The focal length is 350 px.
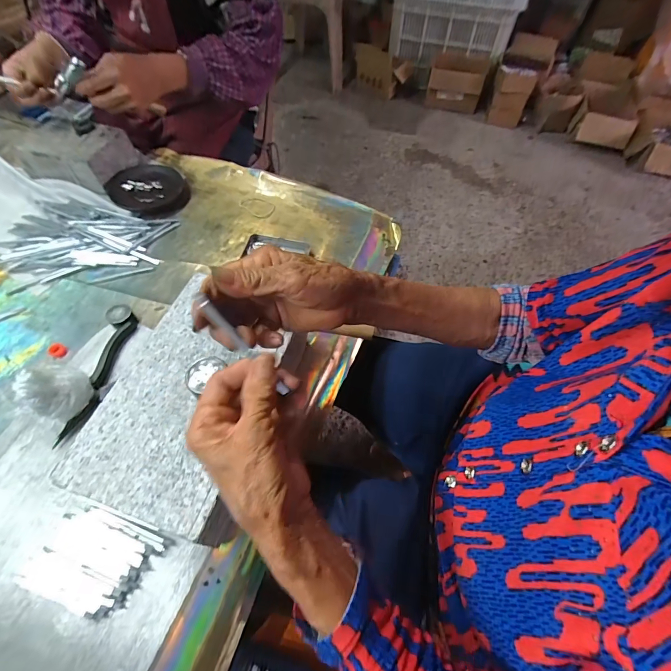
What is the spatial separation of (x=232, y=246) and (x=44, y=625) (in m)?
0.468

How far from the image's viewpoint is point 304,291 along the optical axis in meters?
0.243

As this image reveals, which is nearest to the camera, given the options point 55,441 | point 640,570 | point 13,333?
point 640,570

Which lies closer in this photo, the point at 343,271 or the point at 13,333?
the point at 343,271

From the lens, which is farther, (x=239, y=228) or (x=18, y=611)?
(x=239, y=228)

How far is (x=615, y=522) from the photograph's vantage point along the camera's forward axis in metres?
0.185

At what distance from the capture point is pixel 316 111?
2068 mm

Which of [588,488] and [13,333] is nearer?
[588,488]

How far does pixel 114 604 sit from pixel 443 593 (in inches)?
11.54

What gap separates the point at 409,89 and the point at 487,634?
221.1 centimetres

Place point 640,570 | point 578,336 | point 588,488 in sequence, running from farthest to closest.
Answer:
point 578,336, point 588,488, point 640,570

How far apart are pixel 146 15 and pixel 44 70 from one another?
0.252m

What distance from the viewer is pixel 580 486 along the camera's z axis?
209 mm

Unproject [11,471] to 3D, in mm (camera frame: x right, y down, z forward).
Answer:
(-338, 141, 362)

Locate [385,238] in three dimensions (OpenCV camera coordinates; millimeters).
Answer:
(82, -159, 570)

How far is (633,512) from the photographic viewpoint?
17.6 centimetres

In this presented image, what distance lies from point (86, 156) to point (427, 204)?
1192 millimetres

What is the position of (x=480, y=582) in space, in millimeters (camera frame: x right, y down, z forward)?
(109, 186, 261)

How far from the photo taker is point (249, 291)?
23.9 centimetres

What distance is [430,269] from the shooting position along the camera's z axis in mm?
1247

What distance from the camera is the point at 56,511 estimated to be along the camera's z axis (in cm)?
34.0

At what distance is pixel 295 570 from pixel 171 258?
476 millimetres

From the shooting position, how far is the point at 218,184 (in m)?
0.633
